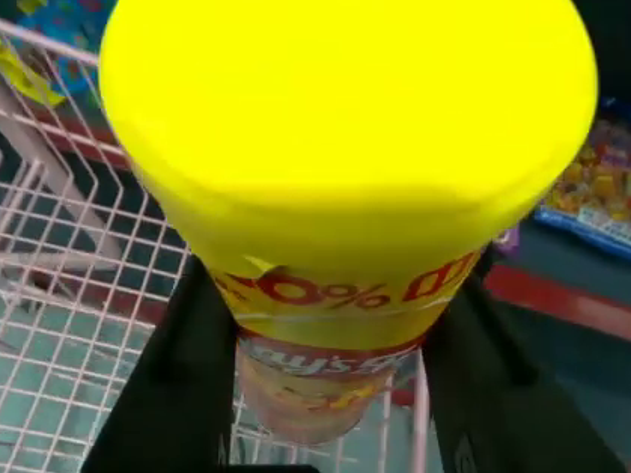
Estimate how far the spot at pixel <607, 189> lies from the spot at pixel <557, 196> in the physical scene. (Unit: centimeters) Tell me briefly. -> approx 6.7 cm
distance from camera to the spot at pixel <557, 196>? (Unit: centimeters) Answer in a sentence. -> The camera is 57.0 cm from the spot at pixel <557, 196>.
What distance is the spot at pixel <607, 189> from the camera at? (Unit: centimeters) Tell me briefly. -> Roughly 58.6 cm.
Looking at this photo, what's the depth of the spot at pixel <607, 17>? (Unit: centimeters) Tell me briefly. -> Maybe 59.5 cm.
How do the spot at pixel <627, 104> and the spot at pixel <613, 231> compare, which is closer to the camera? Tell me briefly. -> the spot at pixel <613, 231>
